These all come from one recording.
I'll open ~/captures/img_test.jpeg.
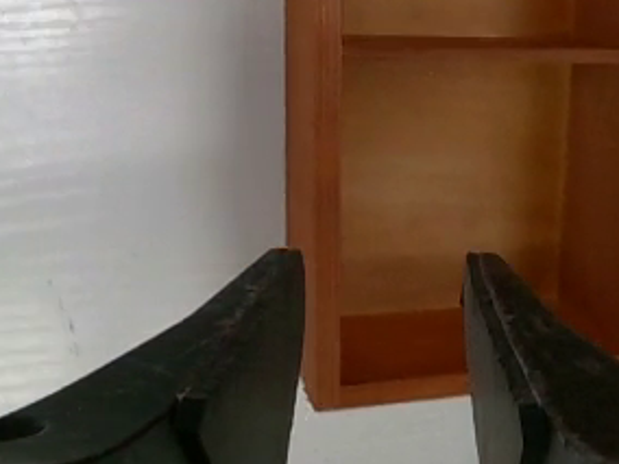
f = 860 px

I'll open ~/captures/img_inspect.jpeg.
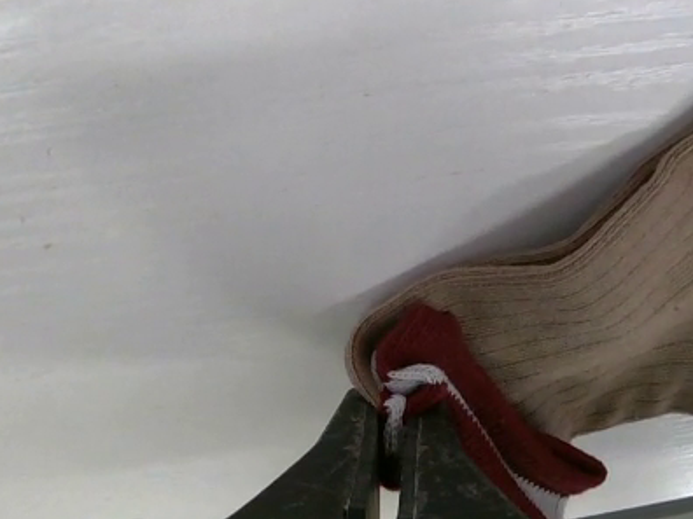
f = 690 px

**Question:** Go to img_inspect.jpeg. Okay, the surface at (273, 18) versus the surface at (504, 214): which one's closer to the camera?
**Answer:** The surface at (273, 18).

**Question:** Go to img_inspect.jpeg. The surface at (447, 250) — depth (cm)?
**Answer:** Approx. 13.5 cm.

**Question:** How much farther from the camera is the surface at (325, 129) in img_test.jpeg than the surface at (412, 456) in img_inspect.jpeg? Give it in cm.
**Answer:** 9.8 cm.

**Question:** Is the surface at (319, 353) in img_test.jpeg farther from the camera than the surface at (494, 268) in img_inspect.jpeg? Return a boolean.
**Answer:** True

